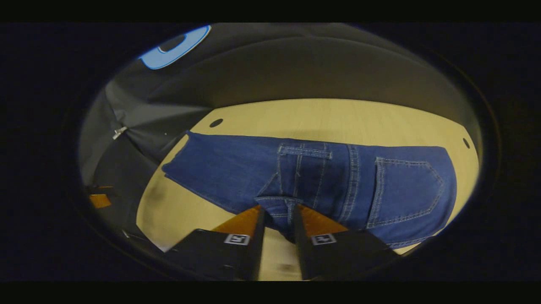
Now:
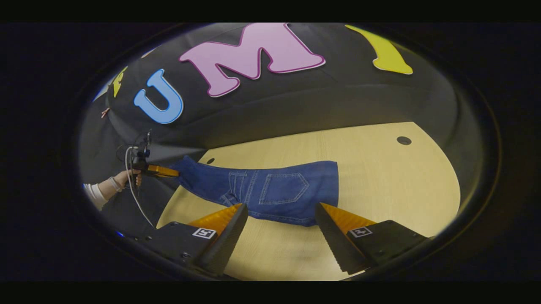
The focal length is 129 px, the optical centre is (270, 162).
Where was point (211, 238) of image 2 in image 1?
on the gripper
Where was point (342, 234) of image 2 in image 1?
on the gripper
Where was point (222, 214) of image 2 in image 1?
moved
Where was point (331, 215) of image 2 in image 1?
on the gripper
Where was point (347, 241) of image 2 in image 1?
on the gripper
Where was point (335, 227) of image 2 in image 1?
on the gripper
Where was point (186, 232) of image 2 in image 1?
on the gripper
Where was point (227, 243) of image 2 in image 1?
on the gripper
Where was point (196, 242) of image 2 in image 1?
on the gripper
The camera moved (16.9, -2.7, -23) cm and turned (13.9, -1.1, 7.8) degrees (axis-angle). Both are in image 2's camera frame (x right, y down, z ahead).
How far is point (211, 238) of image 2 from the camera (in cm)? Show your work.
Match in image 1: it moves with the camera, so can't triangulate
Estimated depth ≈ 6.4 cm
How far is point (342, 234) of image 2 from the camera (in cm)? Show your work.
Match in image 1: it moves with the camera, so can't triangulate
Estimated depth ≈ 6.9 cm
